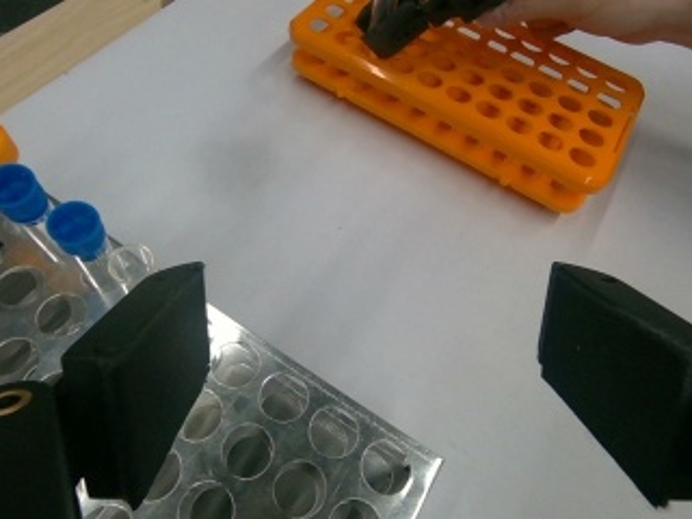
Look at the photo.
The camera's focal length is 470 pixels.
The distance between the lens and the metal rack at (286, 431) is 6.9 inches.
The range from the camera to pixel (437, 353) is 10.9 inches.
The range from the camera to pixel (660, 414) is 2.8 inches.
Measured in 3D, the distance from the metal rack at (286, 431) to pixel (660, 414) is 5.2 inches.
